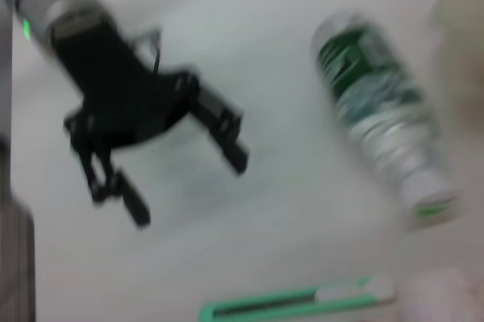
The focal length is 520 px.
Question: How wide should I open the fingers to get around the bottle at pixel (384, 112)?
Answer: 2.2 in

